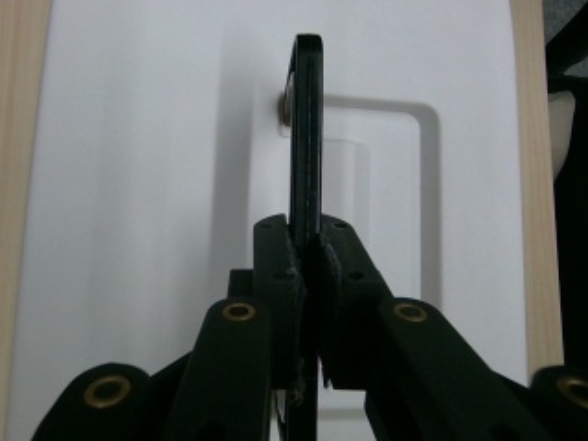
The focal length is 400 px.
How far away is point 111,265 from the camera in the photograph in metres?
0.262

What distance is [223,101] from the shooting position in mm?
288

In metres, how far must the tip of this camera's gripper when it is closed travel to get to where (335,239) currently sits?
0.013

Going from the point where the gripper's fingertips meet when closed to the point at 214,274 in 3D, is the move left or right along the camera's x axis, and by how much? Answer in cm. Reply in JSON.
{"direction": "left", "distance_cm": 5.7}

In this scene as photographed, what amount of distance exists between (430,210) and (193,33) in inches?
8.65

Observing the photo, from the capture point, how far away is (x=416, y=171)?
30.5 centimetres

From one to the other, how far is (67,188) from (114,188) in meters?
0.033

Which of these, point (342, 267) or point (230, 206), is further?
point (230, 206)

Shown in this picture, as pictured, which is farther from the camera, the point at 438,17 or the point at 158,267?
the point at 438,17

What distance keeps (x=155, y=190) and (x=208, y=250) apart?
0.185ft

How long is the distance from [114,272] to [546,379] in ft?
0.838

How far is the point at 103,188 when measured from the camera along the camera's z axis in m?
0.267

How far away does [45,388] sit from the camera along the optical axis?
250 millimetres

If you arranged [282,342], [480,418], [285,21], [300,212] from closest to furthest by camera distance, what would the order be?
1. [480,418]
2. [282,342]
3. [300,212]
4. [285,21]

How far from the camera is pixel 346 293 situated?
0.081 metres

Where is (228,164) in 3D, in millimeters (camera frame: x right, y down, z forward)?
(-47, -40, 282)

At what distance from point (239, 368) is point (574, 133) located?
46.4cm

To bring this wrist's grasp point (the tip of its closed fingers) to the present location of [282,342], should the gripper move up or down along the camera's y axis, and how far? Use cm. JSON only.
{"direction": "down", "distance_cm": 1.7}

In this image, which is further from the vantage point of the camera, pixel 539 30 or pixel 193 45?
pixel 539 30

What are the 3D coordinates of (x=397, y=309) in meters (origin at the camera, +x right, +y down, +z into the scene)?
(0.020, 0.017, 0.077)

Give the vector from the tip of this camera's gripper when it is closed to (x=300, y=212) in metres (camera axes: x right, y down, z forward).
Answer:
(0.001, -0.010, 0.002)

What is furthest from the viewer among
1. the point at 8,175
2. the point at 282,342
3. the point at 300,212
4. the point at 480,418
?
the point at 8,175

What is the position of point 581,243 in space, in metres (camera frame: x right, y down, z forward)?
(0.251, 0.020, 0.367)

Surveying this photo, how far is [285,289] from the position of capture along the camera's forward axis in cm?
8.2

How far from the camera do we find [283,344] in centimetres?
8.1

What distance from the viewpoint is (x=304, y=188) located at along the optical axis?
0.116 m

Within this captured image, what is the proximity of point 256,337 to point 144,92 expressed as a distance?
0.857 feet
